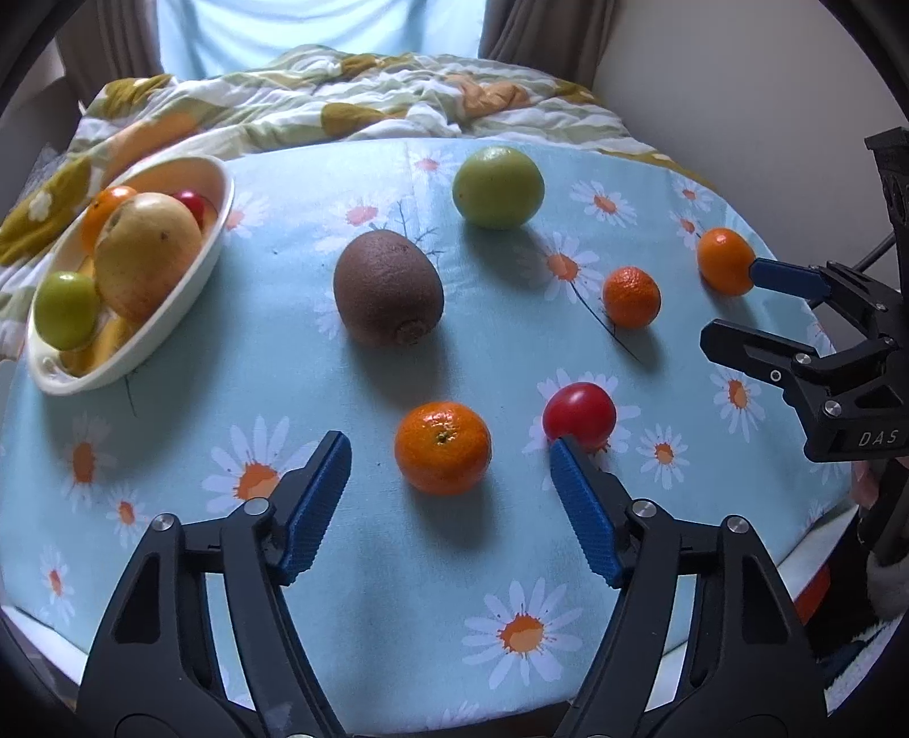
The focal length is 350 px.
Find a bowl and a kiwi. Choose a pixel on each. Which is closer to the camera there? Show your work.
Bowl: at (206, 175), depth ~ 18.6 cm
Kiwi: at (390, 296), depth ~ 14.5 cm
Depths: 14.5 < 18.6
Closer: kiwi
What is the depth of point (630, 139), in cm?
63.0
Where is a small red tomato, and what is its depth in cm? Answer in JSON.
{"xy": [582, 411], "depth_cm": 13.8}
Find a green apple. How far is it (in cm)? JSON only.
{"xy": [497, 191], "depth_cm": 18.4}
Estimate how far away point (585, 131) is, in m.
0.669
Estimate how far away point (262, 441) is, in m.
0.140
